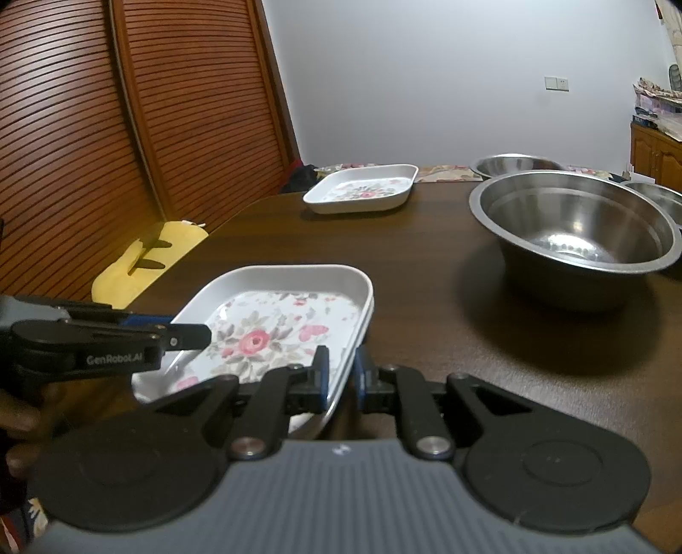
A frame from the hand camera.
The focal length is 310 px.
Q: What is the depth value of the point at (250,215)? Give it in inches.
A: 18.6
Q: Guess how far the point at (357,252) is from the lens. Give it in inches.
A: 11.7
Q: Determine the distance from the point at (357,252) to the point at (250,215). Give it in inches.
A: 9.7
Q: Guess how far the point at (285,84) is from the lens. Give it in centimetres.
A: 200.1
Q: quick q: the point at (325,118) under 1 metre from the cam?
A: Nope.
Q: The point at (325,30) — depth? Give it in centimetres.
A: 166.2
